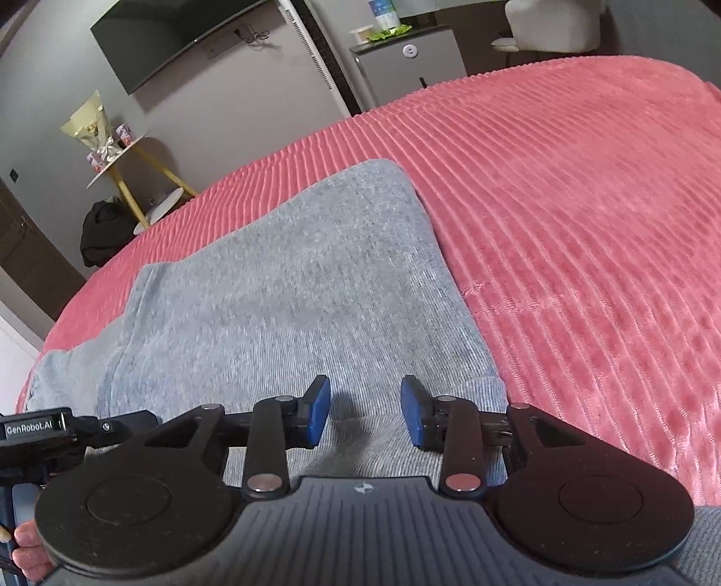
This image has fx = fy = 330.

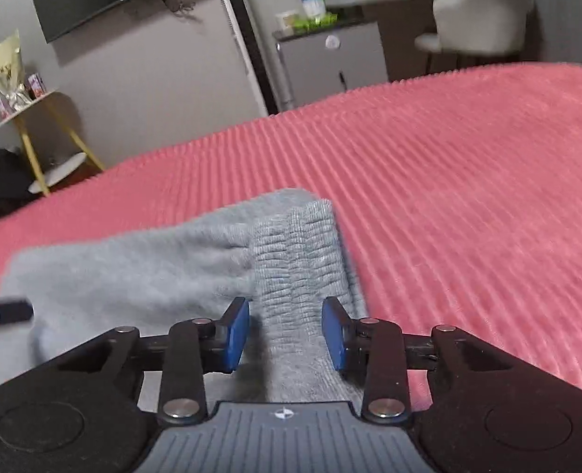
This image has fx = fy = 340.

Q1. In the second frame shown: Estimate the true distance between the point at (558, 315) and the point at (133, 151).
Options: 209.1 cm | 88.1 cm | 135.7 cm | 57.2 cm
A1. 209.1 cm

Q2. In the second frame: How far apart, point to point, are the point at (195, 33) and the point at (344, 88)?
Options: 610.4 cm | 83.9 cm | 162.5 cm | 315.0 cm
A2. 83.9 cm

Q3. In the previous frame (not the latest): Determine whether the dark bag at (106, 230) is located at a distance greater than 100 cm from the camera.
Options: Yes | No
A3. Yes

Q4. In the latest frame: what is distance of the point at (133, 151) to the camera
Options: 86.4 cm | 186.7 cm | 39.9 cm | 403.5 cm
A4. 186.7 cm

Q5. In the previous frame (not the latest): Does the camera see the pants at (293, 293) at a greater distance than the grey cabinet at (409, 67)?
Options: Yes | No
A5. No

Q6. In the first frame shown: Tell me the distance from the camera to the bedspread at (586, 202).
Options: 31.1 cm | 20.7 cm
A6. 20.7 cm

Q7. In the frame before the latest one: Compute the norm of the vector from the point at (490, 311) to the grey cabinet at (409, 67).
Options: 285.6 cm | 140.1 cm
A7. 140.1 cm

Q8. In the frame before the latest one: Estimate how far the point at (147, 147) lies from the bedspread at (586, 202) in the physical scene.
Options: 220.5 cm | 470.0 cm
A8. 220.5 cm

